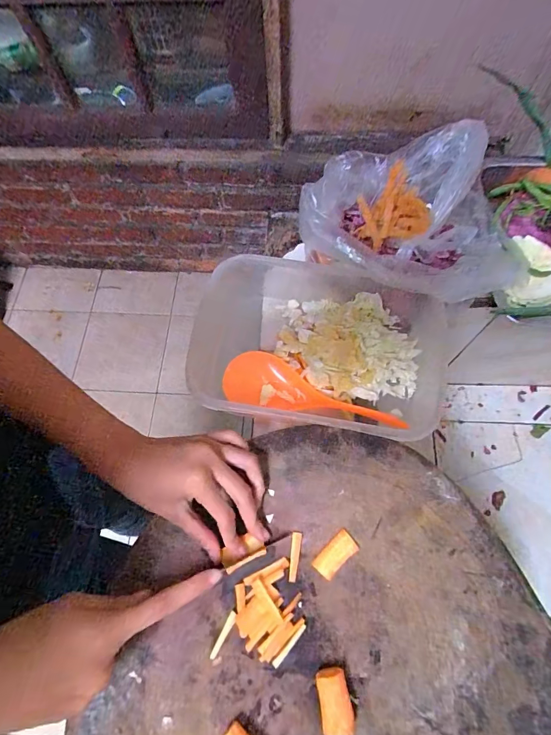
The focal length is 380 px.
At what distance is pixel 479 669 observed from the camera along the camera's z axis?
0.935ft

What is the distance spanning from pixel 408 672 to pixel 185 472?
0.22m

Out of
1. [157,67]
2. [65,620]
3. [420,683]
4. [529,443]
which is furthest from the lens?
[157,67]

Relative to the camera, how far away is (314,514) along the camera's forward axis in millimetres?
331

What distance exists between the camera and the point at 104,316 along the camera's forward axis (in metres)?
1.36

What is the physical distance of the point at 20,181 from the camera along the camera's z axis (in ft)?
3.42

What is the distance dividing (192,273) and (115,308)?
302 mm

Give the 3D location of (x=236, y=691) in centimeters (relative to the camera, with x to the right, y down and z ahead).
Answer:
(-2.9, 24.0, 28.5)

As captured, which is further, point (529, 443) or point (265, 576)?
point (529, 443)

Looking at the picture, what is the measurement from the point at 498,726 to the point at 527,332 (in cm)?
44.2

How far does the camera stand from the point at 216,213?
1147 millimetres

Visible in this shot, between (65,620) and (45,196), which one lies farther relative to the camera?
(45,196)

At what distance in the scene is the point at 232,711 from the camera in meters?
0.28

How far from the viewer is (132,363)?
1.31 metres

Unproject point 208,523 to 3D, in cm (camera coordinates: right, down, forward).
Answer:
(-5.6, 12.9, 31.8)

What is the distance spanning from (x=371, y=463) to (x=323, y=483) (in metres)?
0.05

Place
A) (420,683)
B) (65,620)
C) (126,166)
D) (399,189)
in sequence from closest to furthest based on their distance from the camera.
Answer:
(65,620)
(420,683)
(399,189)
(126,166)

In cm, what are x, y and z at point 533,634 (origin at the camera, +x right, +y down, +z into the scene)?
(19.5, 20.2, 29.0)

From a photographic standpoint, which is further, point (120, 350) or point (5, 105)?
point (120, 350)

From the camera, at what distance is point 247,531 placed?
31.8 cm

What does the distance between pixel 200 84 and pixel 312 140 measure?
29.2cm

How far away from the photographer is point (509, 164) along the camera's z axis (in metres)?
0.49

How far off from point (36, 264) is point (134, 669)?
144.2cm
